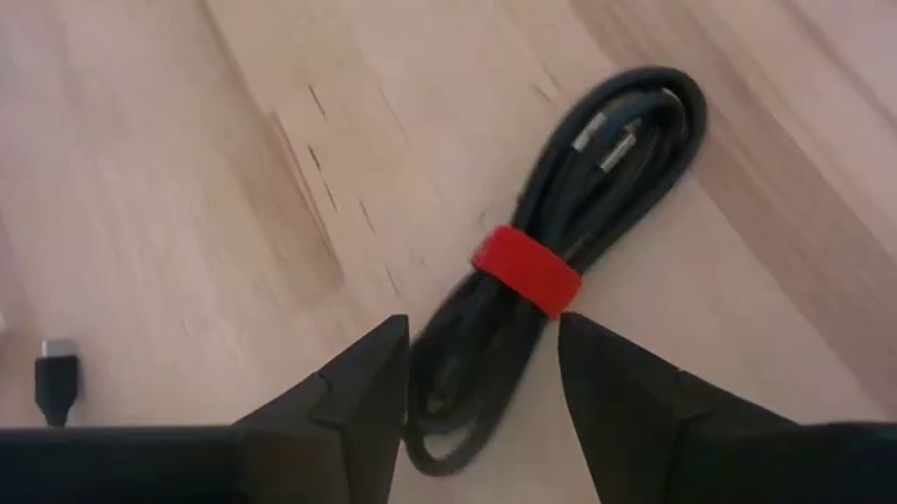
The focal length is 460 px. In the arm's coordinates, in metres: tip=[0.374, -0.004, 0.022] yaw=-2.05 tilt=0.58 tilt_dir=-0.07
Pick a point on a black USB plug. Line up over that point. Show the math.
Black USB plug: pixel (58, 377)
Spot straight below the gripper: (495, 331)
Error right in the picture ≈ -0.162 m
Error up in the picture ≈ -0.018 m
Picture right, in the arm's axes = (cos(yaw), sin(yaw)) = (cos(-2.05), sin(-2.05)) = (-0.461, -0.887)
Picture up, in the arm's axes = (-sin(yaw), cos(yaw)) = (0.887, -0.461)
Move = error right · picture right + error up · picture up = -0.162 · (-0.461, -0.887) + (-0.018) · (0.887, -0.461) = (0.059, 0.152) m
Goal = tip + move = (0.374, -0.004) + (0.059, 0.152) = (0.433, 0.148) m
Distance to move = √(0.059² + 0.152²) = 0.163 m
Lined up to begin with (within 0.02 m)? 0.163 ≥ 0.02, so no
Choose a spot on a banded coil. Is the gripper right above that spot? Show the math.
Banded coil: pixel (562, 303)
Spot straight below the gripper: (495, 331)
Error right in the picture ≈ 0.017 m
Error up in the picture ≈ 0.007 m
Picture right, in the arm's axes = (cos(yaw), sin(yaw)) = (cos(-2.05), sin(-2.05)) = (-0.461, -0.887)
Picture up, in the arm's axes = (-sin(yaw), cos(yaw)) = (0.887, -0.461)
Move = error right · picture right + error up · picture up = 0.017 · (-0.461, -0.887) + 0.007 · (0.887, -0.461) = (-0.002, -0.018) m
Goal = tip + move = (0.374, -0.004) + (-0.002, -0.018) = (0.372, -0.022) m
Distance to move = √((-0.002)² + (-0.018)²) = 0.018 m
Lined up (within 0.02 m)? 0.018 < 0.02, so yes
